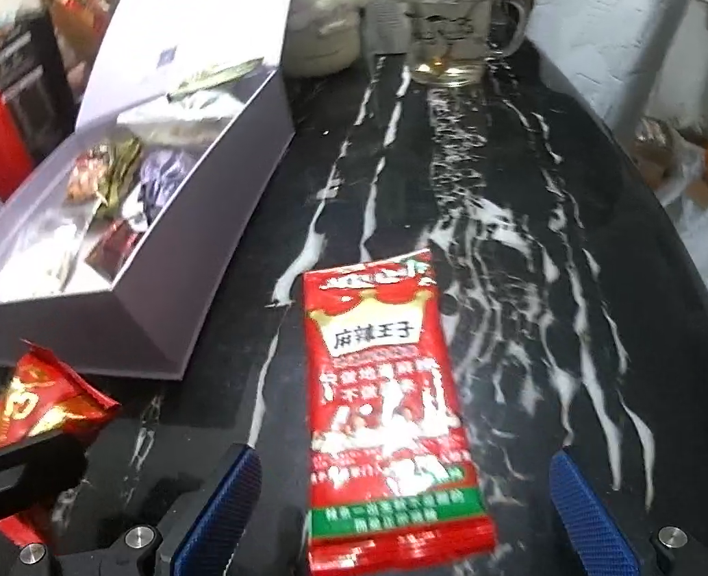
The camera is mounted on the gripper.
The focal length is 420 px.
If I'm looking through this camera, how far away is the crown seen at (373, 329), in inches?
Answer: 6.4 in
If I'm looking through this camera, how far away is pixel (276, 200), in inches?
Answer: 10.2 in
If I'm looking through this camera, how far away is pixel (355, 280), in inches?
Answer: 7.4 in
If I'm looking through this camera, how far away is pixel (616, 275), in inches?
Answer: 6.9 in
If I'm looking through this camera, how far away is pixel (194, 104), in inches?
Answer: 9.9 in
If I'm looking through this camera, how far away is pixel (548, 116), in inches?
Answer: 11.5 in
